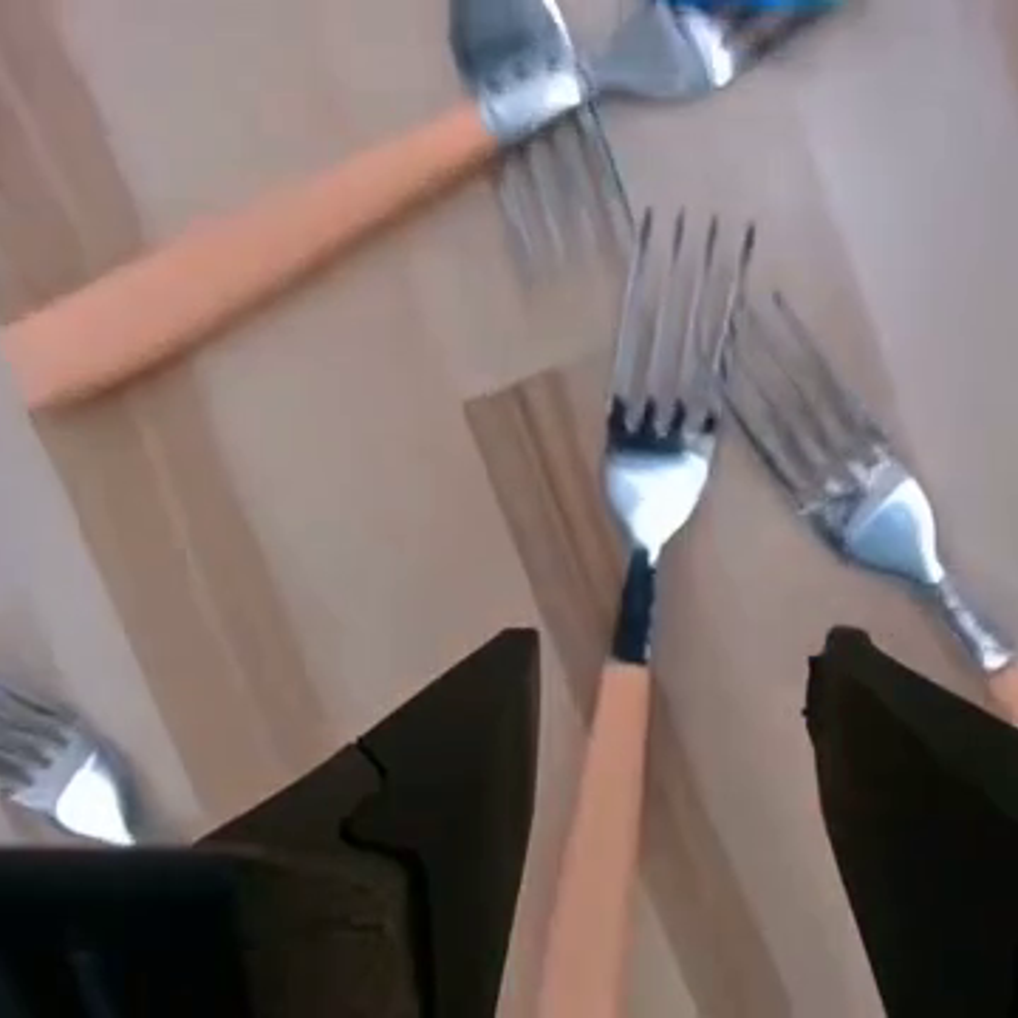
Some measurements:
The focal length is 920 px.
### how long is the orange handle seen at x=165, y=298 actually, not in the image
Give it in millimetres.
116

### How far does the fork seen at x=15, y=736 lie from the point of view of this shot (millimetres)?
211

### Set the gripper width for the orange handle seen at x=165, y=298: how wide is it (millimetres)?
19

### What is the depth value of the orange handle seen at x=165, y=298 (millimetres)?
199

